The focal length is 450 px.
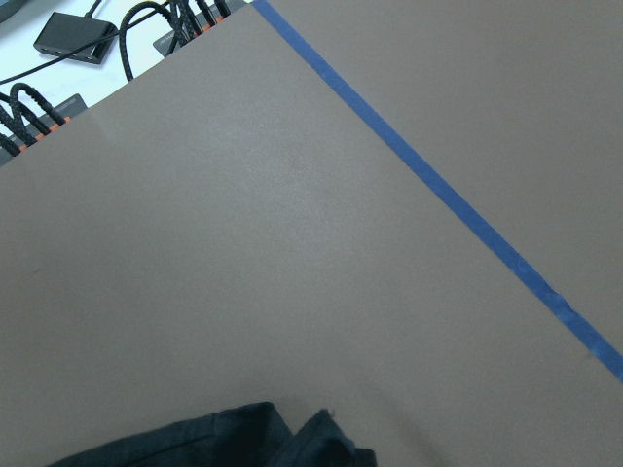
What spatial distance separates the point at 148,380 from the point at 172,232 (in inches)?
3.30

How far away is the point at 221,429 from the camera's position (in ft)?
0.693

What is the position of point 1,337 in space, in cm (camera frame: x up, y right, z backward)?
(-5.8, -17.3, -24.9)

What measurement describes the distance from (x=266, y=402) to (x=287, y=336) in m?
0.034

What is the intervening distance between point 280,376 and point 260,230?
0.271 feet

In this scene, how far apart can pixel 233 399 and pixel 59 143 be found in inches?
7.94

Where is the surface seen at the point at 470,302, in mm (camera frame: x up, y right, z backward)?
(-37, 84, -239)

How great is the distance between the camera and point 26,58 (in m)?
0.453

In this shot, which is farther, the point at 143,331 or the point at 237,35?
the point at 237,35

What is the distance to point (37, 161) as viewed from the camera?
0.291 meters

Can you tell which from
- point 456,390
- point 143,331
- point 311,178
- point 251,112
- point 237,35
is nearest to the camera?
point 456,390

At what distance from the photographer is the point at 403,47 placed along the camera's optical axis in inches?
11.83

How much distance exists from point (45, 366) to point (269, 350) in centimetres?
12.1

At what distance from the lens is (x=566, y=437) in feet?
0.699

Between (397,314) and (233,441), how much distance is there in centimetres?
10.3

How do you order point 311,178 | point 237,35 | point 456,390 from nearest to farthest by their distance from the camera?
1. point 456,390
2. point 311,178
3. point 237,35

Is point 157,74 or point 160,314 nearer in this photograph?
point 160,314

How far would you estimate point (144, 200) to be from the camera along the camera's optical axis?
27.5cm

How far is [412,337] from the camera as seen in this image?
235mm

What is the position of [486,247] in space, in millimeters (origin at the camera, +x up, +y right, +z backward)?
(-9, 96, -248)

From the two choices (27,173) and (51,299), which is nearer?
(51,299)

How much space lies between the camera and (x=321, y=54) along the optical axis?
0.997ft

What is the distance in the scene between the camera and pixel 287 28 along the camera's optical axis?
1.031 ft
